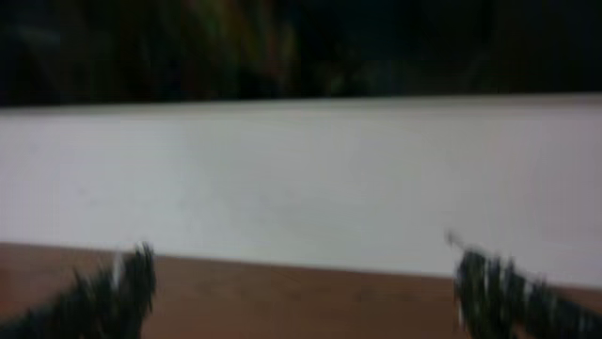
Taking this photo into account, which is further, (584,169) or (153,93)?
(153,93)

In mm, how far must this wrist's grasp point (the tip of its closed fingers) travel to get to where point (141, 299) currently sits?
47

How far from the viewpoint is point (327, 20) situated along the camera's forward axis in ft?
1.898

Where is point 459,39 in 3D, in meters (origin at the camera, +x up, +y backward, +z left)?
(0.231, -0.542, -0.289)

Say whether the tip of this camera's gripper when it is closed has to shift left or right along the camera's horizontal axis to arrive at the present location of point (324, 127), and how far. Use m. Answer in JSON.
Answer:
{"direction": "right", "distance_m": 0.056}

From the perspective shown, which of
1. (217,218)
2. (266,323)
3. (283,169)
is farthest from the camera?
(217,218)

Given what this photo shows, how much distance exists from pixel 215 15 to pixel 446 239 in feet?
2.204

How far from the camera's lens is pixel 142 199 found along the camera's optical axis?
2.532 ft

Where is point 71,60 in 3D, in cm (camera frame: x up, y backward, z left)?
(25.5, -71.9, 54.0)

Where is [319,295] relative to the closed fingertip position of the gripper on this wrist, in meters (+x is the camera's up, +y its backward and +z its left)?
(-0.216, -0.506, -0.042)

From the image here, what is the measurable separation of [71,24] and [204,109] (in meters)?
0.373

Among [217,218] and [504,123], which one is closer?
[504,123]

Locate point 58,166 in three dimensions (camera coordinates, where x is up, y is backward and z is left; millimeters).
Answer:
(5, -794, 629)

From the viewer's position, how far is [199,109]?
2.211 feet

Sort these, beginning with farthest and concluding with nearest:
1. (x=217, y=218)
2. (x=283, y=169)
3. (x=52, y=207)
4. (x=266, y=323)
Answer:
(x=52, y=207) > (x=217, y=218) > (x=283, y=169) > (x=266, y=323)

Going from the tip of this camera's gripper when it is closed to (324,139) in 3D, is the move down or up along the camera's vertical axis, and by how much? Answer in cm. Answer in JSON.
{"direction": "up", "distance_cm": 9.4}

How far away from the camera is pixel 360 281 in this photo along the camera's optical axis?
637mm

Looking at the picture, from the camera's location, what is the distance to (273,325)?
1.750 ft

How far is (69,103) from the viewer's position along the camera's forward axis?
750 millimetres

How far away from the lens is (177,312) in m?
0.571

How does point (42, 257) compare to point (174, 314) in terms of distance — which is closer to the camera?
point (174, 314)

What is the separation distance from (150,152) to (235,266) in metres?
0.340

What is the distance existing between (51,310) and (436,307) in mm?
623

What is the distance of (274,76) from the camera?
0.627 metres

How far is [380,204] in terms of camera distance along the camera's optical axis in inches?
25.82

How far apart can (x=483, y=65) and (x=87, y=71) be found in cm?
85.3

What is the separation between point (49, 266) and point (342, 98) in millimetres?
790
